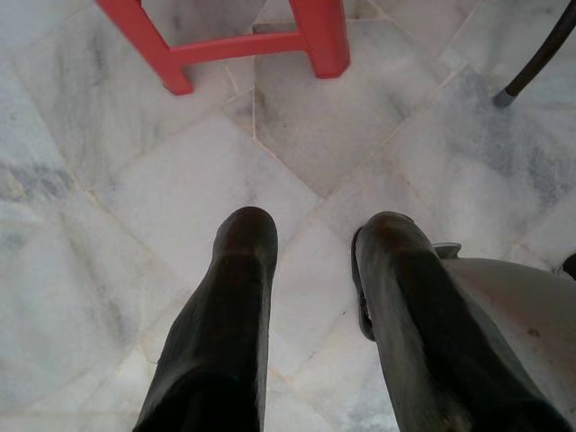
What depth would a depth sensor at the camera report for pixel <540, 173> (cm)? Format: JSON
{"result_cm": 60.4}

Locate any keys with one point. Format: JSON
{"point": null}

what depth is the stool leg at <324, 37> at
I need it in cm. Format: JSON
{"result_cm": 51.2}

